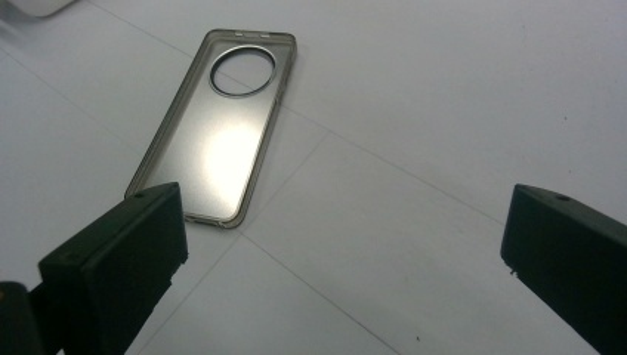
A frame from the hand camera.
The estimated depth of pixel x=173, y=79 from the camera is 26.8 centimetres.
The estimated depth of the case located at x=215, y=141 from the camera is 23.2 centimetres.
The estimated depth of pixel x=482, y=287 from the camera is 17.1 centimetres.
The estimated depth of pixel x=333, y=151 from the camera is 22.0 centimetres.
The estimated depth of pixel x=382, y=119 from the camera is 23.0 centimetres.
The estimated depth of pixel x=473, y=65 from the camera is 24.7 centimetres.
